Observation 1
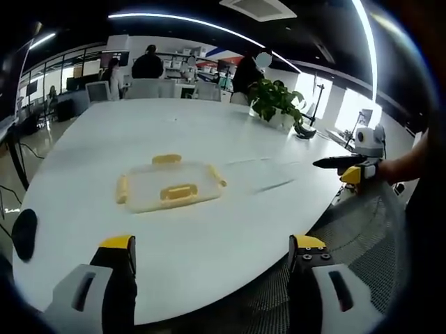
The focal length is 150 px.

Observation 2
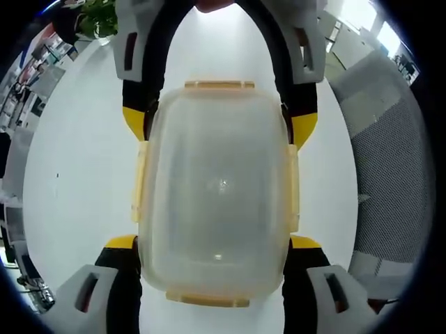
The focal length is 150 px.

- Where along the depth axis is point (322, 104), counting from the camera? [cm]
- about 18.8 centimeters
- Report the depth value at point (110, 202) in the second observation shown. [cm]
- about 16.9 centimeters
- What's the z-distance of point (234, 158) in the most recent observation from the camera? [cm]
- about 16.4 centimeters
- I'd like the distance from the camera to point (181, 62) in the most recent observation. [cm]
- about 22.5 centimeters
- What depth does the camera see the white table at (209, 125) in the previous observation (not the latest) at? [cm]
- about 59.2 centimeters
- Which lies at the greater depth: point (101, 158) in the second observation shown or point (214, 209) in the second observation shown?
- point (101, 158) in the second observation shown
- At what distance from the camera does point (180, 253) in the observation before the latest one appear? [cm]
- about 16.1 centimeters
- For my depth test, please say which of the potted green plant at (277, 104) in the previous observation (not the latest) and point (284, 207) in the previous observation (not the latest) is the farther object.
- the potted green plant at (277, 104) in the previous observation (not the latest)
